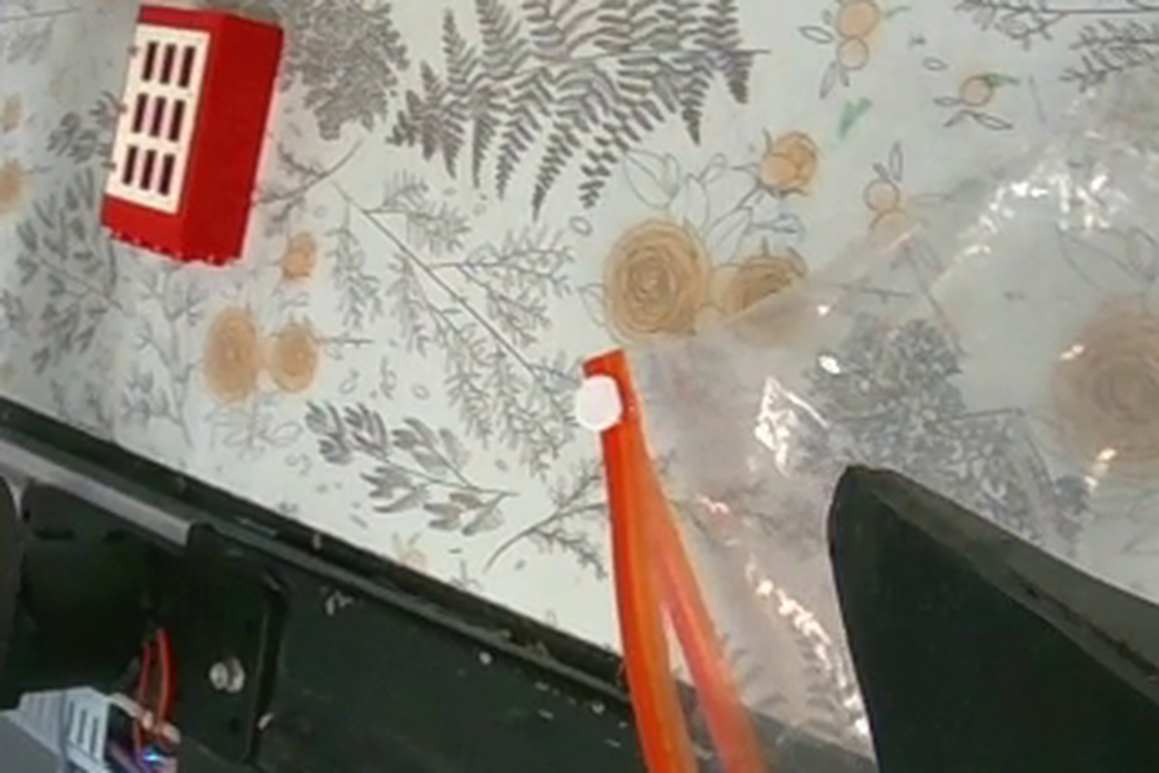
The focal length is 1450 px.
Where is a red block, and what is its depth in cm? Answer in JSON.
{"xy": [194, 81], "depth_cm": 57.3}
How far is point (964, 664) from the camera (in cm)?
11.5
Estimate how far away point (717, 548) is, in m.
0.422
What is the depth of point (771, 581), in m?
0.408
